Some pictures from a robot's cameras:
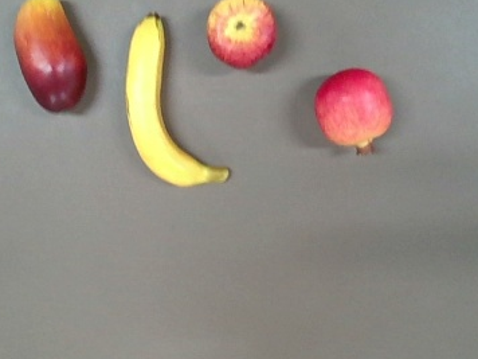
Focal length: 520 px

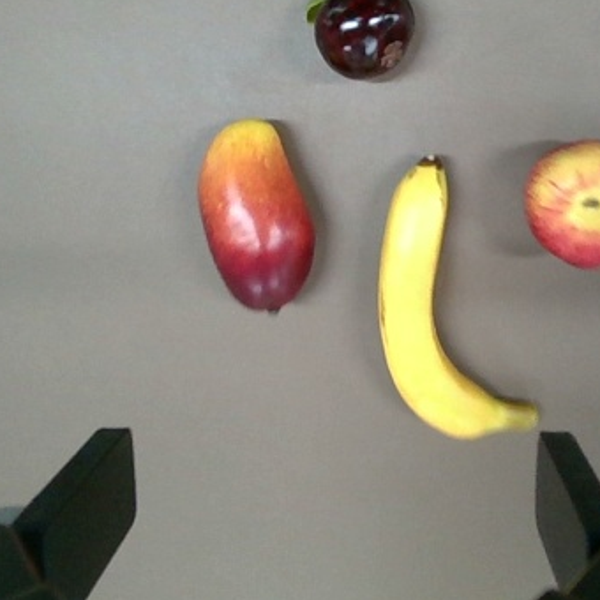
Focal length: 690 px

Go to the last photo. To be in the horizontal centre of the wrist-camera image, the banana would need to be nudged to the left.
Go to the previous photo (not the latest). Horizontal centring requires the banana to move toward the right.
